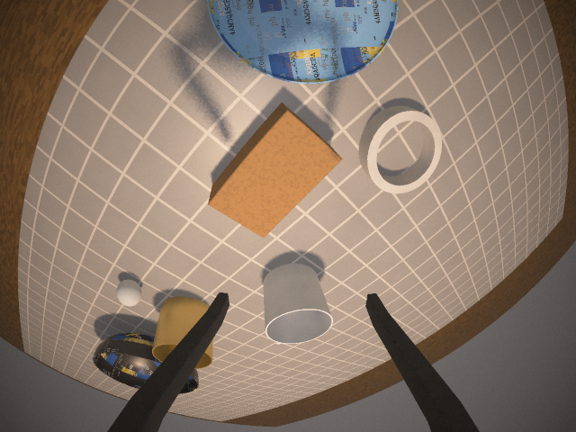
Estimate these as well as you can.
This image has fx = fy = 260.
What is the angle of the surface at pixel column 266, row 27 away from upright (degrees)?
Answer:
90
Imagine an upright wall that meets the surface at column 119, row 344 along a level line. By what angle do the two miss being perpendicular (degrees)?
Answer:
79
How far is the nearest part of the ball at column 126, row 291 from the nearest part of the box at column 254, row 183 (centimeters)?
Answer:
19.6
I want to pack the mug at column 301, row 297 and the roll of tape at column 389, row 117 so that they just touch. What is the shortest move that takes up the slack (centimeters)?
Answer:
14.8
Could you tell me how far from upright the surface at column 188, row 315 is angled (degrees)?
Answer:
1
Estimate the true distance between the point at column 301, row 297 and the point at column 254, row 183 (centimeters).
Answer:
15.2
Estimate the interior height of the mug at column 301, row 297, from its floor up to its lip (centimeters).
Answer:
7.4
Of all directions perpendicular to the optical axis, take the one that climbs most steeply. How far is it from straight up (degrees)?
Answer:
54
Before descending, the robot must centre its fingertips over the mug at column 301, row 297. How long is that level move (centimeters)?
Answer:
16.7
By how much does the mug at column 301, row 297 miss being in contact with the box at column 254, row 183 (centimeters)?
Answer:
8.5
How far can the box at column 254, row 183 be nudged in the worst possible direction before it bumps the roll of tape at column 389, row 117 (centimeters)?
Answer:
3.3
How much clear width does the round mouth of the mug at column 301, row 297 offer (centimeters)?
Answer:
8.4
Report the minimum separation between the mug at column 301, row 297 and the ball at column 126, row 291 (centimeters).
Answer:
18.1
